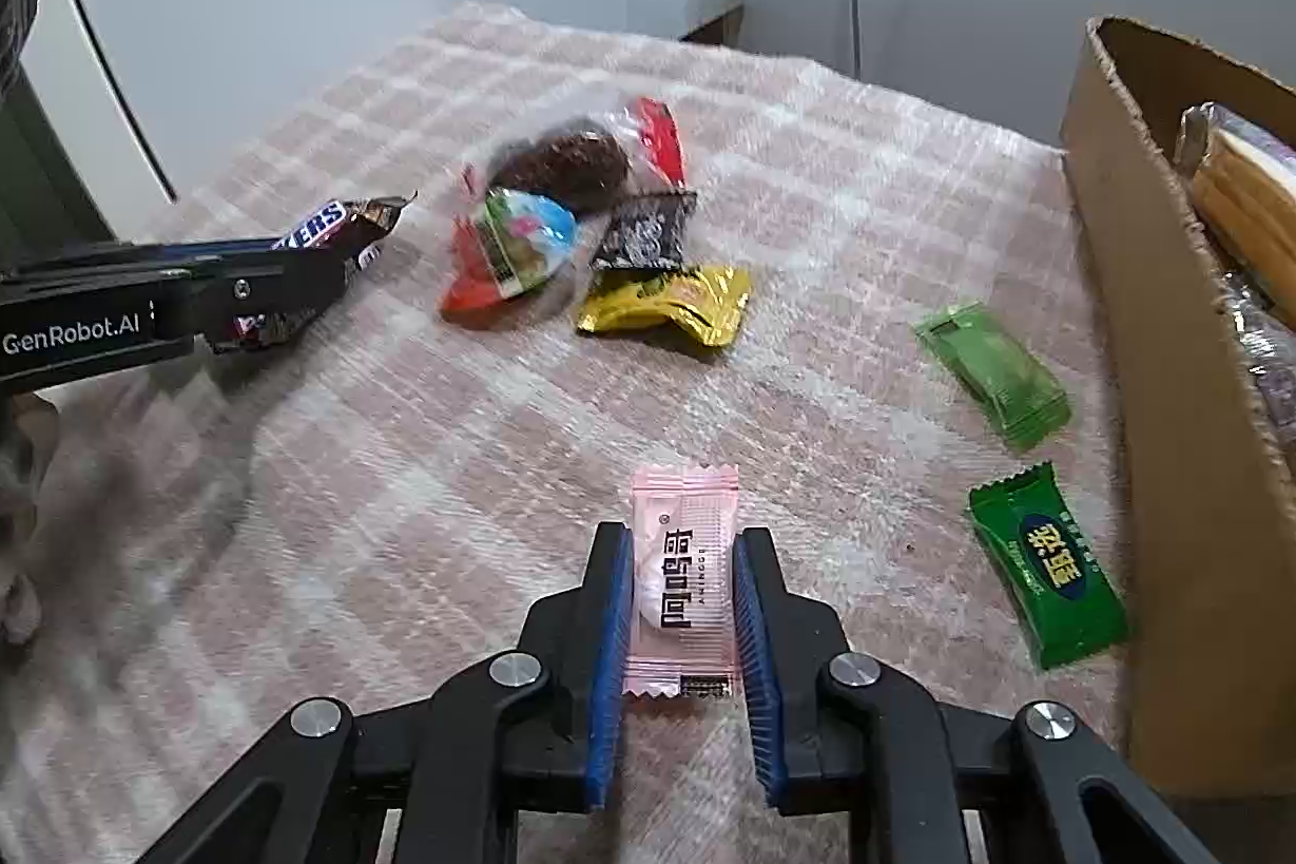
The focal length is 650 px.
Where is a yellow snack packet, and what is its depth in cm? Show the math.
Location: (702, 302)
Endpoints: (589, 292), (743, 308)
Span in pixels = sqrt((743 - 589)^2 + (308 - 292)^2) = 155 px
Real span ≈ 4.4 cm
Depth = focal length * real span / span in pixels = 650 * 4.4 / 155 = 18.5 cm
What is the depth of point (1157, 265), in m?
0.120
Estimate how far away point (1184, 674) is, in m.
0.082
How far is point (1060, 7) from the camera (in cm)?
44.7
